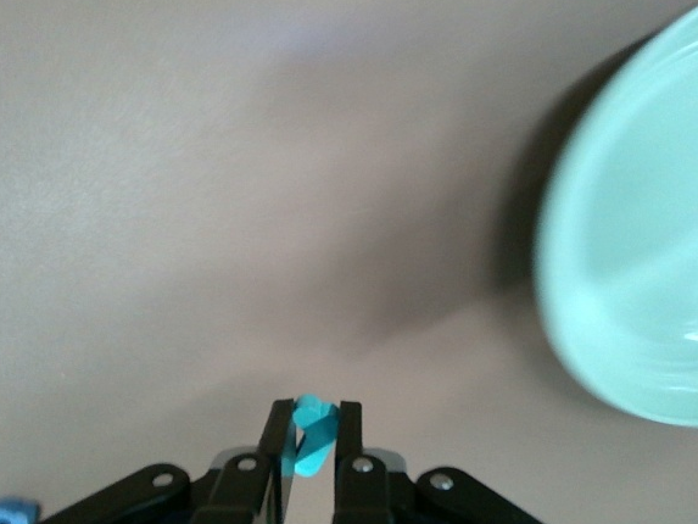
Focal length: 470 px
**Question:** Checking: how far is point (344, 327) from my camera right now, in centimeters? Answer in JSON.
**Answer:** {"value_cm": 22.7}

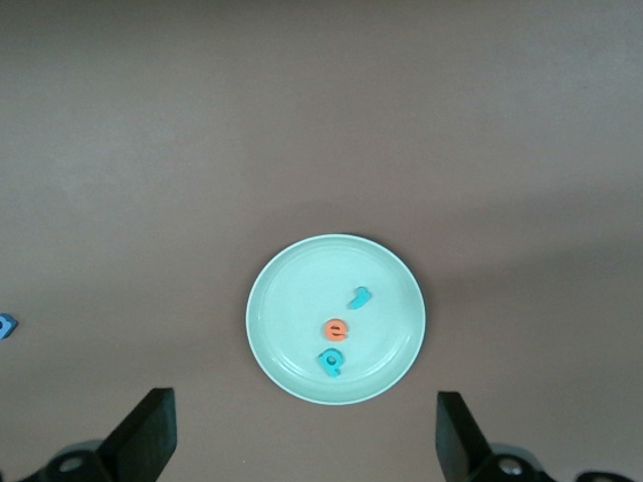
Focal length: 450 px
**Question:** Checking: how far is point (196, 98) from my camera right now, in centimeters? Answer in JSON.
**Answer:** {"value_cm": 48.0}

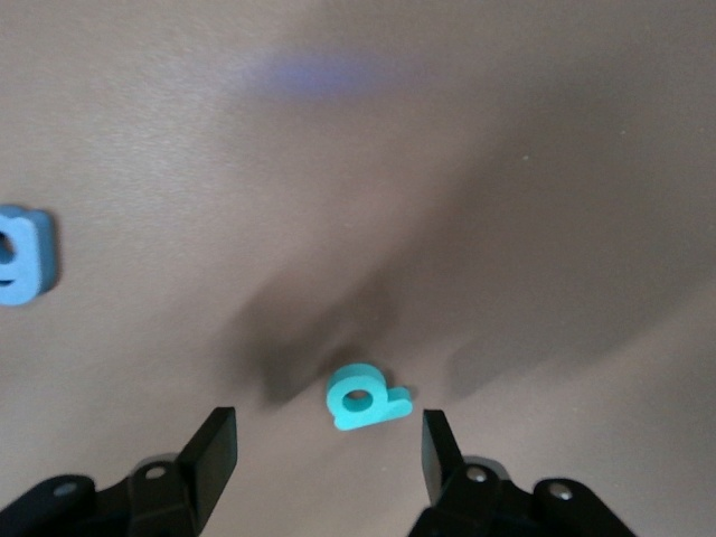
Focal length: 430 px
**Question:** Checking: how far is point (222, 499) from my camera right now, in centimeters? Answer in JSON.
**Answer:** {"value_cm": 19.1}

